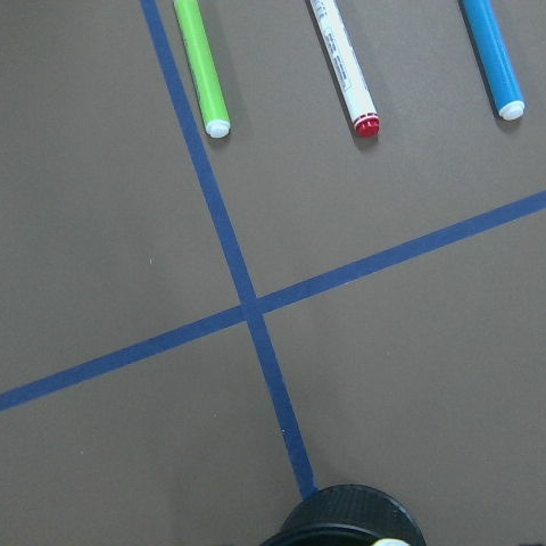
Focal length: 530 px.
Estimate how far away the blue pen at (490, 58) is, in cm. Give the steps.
True size ≈ 1.6 cm
Edges: (481, 62), (508, 53)
Size in pixels = √((508 - 481)² + (62 - 53)²) = 28 px
Depth = focal length × true size / size in pixels = 530 × 1.6 / 28 = 30.3 cm
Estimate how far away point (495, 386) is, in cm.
29.0
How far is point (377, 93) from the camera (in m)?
0.332
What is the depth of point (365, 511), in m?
0.247
